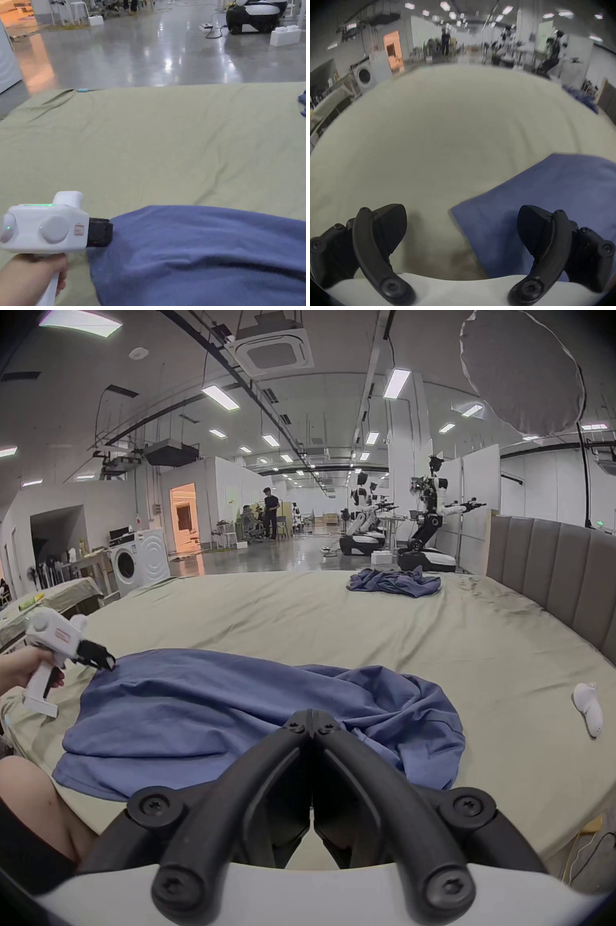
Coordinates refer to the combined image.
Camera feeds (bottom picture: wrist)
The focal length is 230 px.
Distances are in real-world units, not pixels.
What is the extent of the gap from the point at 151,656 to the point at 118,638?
0.241 meters

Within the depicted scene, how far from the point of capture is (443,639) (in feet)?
1.531

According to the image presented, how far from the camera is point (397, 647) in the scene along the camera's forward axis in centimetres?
44.8

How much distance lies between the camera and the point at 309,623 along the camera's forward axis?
0.569 metres

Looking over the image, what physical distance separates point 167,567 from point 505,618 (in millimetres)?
3530

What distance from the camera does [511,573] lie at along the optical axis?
774mm

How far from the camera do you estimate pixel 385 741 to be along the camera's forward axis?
22.9cm

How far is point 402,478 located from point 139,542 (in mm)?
6046

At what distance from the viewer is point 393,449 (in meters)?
4.757

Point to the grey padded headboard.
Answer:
(594,581)

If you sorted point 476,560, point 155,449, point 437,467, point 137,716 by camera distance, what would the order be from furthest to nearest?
point 155,449
point 476,560
point 437,467
point 137,716

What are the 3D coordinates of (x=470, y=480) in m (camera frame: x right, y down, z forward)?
(2.260, -1.946, 2.278)

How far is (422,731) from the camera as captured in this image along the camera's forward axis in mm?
222

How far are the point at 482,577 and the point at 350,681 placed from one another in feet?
3.699

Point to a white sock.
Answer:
(587, 708)

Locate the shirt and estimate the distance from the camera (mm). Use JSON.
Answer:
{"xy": [219, 705], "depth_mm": 290}

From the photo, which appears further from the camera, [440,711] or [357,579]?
[357,579]

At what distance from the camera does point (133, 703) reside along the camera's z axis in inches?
11.59

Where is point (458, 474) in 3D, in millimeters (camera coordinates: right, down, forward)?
(2295, -2198, 2539)

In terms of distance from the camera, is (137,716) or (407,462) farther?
(407,462)
